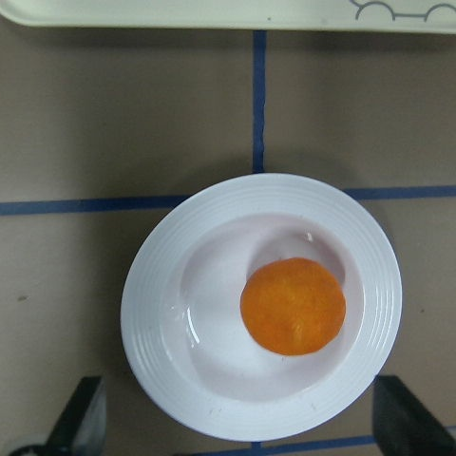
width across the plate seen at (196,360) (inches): 8.6
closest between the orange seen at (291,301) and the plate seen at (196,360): orange
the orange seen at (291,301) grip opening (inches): 3.0
